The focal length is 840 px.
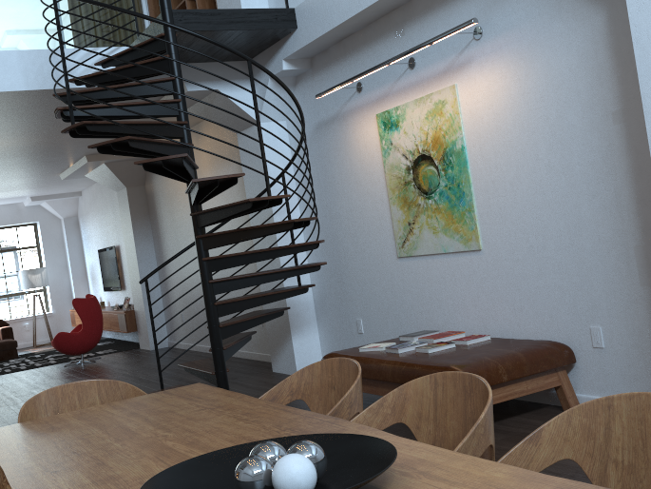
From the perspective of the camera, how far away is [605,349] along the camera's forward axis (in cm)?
516

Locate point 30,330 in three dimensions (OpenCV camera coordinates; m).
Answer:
(-6.12, 1.79, 17.38)

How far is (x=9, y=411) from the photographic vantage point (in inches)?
349

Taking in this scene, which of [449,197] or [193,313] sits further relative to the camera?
[193,313]

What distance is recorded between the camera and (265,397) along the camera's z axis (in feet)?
11.5

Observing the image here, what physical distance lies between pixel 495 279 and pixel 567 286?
692 millimetres

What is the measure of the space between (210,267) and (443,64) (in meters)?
2.44

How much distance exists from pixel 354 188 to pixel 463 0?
2147mm

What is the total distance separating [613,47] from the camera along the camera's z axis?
15.7 feet

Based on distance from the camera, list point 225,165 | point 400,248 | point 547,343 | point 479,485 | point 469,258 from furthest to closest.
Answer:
point 225,165
point 400,248
point 469,258
point 547,343
point 479,485

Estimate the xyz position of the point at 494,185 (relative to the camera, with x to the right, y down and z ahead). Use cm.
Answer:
(116, -41, 584)

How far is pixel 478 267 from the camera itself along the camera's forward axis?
612 centimetres

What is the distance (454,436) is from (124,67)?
16.9 feet

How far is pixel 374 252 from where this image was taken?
7.34 meters

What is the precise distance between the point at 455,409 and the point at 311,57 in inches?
221

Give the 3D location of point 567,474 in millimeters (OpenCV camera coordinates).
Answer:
(1179, 1117, 4159)

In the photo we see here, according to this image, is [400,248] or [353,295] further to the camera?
[353,295]

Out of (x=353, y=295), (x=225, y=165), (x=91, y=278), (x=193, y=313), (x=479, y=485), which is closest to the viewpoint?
(x=479, y=485)

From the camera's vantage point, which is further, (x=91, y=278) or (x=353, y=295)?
(x=91, y=278)

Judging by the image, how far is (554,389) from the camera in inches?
221

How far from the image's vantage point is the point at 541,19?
523 centimetres

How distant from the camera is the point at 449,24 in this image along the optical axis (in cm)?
601

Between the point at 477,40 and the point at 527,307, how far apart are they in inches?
72.8
